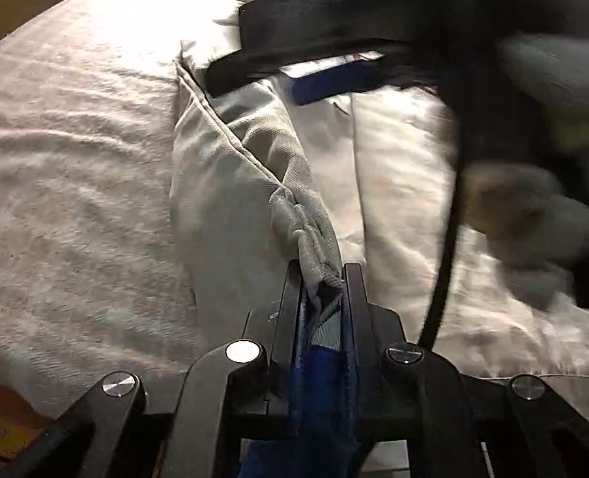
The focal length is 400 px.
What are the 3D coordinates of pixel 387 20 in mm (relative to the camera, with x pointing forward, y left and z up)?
(99, -26, 62)

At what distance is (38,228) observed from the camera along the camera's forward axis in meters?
0.21

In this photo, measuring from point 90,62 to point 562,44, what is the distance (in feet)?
1.34

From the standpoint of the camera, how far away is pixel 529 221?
0.12m

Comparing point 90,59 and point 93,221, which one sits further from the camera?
point 90,59

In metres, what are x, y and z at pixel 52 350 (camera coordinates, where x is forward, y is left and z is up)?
(0.172, 0.122, -0.061)

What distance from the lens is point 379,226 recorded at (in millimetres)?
291

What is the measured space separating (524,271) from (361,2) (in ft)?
0.34

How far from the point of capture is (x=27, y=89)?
289 mm

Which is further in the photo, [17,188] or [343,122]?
[343,122]

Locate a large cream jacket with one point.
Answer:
(255, 152)

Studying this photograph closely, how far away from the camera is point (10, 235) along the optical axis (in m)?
0.20

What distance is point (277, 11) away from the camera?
0.366 ft

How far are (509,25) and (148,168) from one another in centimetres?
25.1

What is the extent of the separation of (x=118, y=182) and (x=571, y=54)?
0.27m

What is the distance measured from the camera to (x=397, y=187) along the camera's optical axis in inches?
13.14

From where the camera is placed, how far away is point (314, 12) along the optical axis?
10.6 centimetres

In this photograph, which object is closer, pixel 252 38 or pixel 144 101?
pixel 252 38
